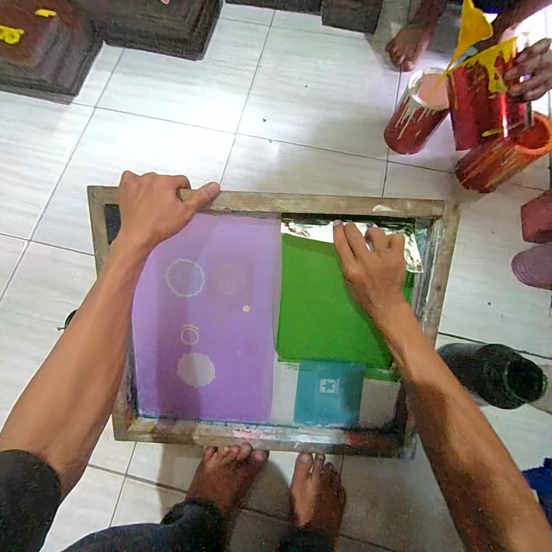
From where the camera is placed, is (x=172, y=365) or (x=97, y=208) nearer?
(x=97, y=208)

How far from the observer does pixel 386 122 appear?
0.657m

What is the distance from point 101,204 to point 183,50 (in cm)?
60.7

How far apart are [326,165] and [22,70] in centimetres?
78.3

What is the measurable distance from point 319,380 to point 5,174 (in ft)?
3.125

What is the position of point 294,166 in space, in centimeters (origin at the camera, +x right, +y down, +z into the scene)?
(5.0, -29.0, 68.5)

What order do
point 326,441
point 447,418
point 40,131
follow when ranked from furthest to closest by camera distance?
point 40,131
point 326,441
point 447,418

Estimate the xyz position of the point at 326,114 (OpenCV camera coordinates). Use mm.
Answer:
(136, -432, 684)

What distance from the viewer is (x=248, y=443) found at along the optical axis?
1.540 ft

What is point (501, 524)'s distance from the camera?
23.8 cm

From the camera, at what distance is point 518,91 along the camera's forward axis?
392mm

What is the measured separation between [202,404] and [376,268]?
0.408 metres

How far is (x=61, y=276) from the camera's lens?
65.6 centimetres

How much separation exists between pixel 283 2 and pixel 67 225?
894 mm

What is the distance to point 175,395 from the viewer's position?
49.3 cm

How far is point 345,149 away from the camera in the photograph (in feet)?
2.225

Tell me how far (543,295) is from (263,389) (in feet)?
2.045

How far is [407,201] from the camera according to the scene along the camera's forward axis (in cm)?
37.4

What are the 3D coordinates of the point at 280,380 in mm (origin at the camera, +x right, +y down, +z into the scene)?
(8, 210, 516)

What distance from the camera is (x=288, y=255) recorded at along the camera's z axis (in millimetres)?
433

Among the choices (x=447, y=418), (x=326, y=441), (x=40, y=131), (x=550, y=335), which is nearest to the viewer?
(x=447, y=418)

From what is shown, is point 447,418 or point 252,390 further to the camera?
point 252,390

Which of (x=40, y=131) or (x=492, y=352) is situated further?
(x=40, y=131)
